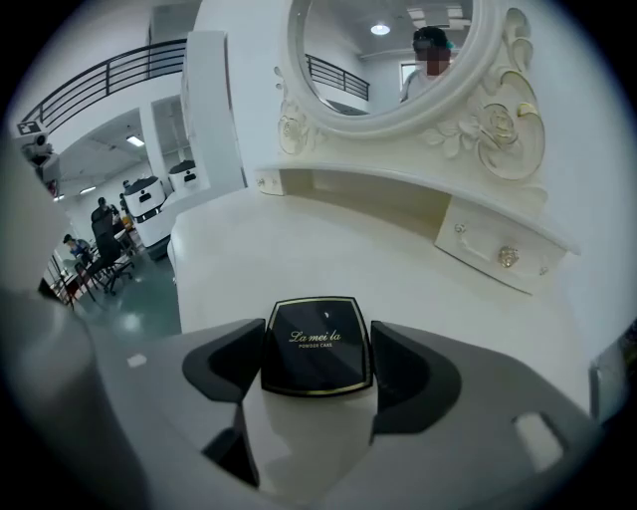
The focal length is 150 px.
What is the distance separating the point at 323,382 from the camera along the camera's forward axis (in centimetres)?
7.8

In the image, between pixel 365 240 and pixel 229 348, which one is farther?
pixel 365 240

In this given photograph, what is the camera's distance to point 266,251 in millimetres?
231

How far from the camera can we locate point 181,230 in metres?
0.344

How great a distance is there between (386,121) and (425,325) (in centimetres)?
34.6

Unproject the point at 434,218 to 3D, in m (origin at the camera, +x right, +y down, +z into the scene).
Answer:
(0.232, -0.066, 0.256)

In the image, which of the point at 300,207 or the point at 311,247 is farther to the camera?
the point at 300,207

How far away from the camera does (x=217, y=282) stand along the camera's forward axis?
18.6 centimetres

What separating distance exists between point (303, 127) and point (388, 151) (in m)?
0.294

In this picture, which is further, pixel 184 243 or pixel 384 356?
pixel 184 243

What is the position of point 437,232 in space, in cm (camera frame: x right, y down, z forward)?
(21.3, -3.4, 22.9)

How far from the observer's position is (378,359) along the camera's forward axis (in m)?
0.085

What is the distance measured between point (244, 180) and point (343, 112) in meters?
1.068

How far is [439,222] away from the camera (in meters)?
0.251

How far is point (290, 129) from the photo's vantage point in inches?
16.40

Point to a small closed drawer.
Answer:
(497, 254)

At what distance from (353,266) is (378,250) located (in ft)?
0.163

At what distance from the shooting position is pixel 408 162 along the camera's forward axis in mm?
240

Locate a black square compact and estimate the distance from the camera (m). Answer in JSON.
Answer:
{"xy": [316, 347], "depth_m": 0.090}
